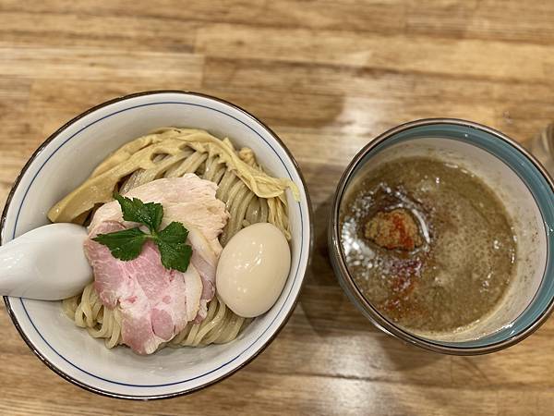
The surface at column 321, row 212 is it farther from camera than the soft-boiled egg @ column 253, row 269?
Yep.
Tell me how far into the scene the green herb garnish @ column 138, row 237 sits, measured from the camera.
45.1cm.
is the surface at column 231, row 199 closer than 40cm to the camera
Nope.
